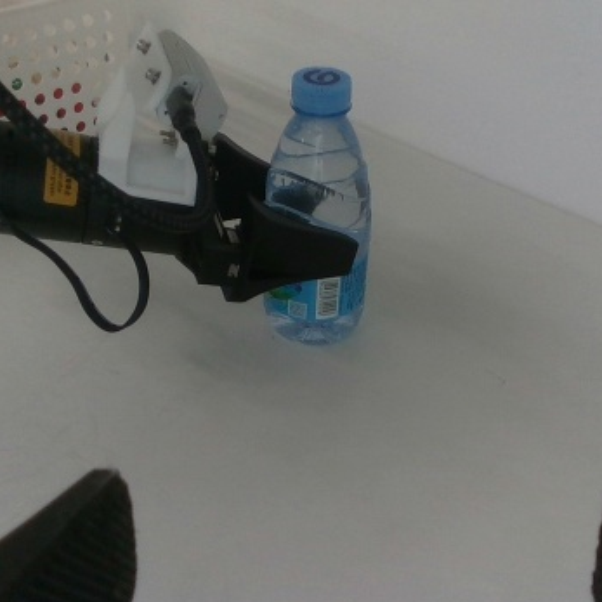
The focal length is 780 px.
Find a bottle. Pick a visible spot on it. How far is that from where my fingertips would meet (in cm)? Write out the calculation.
Where the fingertips would meet: at (373, 520), depth ≈ 11.9 cm
Bottle: at (316, 189), depth ≈ 41.6 cm
Forward = object depth - fingertip depth = 41.6 - 11.9 = 29.7 cm
Right of the fingertips ≈ -1.4 cm
Down from the fingertips ≈ -9.6 cm
Total distance = √(forward² + right² + down²) = √(29.7² + (-1.4)² + (-9.6)²) = 31.2 cm
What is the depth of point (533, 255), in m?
0.58
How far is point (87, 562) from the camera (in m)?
0.10
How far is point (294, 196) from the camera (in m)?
0.42
